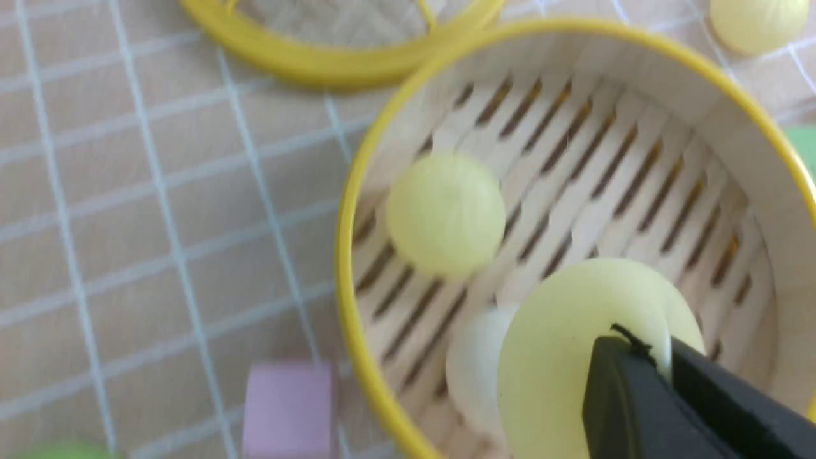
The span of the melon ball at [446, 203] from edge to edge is 5.4 cm.
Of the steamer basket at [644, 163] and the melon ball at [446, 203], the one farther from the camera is the steamer basket.
